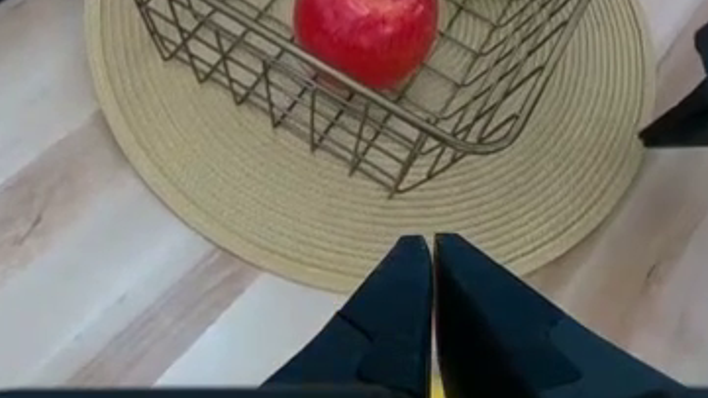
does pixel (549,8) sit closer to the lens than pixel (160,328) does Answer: no
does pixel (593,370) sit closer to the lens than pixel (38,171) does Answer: yes
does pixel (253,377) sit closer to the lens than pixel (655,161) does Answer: yes
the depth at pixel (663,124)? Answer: 37.1 cm
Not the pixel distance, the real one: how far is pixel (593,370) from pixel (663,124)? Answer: 35.4 cm
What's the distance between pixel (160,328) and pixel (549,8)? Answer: 32.1 cm
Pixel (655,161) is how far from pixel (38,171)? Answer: 36.6 cm
